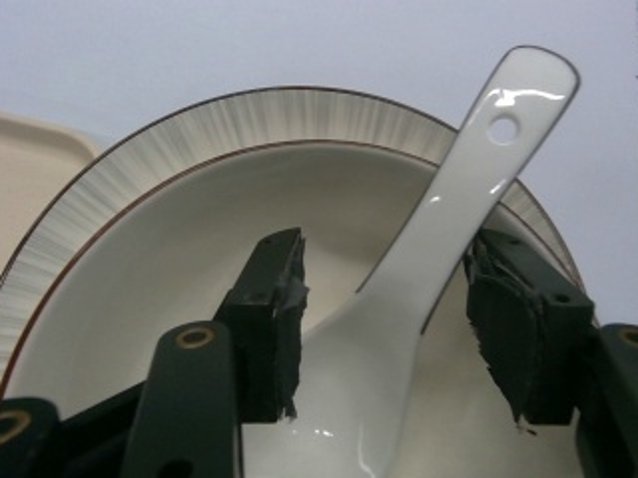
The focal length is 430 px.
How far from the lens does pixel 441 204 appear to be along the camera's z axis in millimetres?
97

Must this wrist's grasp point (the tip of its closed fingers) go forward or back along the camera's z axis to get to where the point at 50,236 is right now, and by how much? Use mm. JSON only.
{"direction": "forward", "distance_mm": 38}

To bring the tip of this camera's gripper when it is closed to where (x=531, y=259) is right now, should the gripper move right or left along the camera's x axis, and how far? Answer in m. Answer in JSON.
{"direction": "right", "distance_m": 0.023}

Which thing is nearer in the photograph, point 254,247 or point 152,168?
point 254,247

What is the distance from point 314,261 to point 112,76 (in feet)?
0.517

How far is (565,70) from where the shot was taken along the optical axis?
0.305 feet

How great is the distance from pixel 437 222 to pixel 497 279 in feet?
0.066

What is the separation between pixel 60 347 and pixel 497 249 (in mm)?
91

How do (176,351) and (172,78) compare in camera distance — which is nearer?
(176,351)

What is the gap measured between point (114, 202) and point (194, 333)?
10.7cm

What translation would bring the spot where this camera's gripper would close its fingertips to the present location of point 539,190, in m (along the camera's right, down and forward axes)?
(0.079, -0.028, 0.071)

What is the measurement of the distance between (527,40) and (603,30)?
0.146 feet

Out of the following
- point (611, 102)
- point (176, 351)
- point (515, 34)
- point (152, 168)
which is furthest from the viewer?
point (515, 34)

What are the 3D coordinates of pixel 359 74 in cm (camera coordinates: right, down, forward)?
(2.1, -8.2, 21.5)

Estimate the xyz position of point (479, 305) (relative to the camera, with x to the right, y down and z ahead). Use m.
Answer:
(0.033, 0.014, 0.087)

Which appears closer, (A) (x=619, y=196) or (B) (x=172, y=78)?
(A) (x=619, y=196)

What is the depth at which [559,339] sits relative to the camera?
67 mm

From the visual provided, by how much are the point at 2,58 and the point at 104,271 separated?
197mm

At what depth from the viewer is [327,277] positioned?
5.41 inches

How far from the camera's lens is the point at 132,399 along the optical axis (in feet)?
0.224

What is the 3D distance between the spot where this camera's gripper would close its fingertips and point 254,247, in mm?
36

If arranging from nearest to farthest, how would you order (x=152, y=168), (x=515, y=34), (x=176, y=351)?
(x=176, y=351)
(x=152, y=168)
(x=515, y=34)

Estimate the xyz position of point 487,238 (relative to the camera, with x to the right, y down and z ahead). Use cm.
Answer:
(3.5, 0.0, 8.8)

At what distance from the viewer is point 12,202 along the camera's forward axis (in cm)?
18.7

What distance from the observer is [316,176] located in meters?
0.111

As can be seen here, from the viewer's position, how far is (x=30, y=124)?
0.628 feet

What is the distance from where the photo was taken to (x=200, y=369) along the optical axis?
64mm
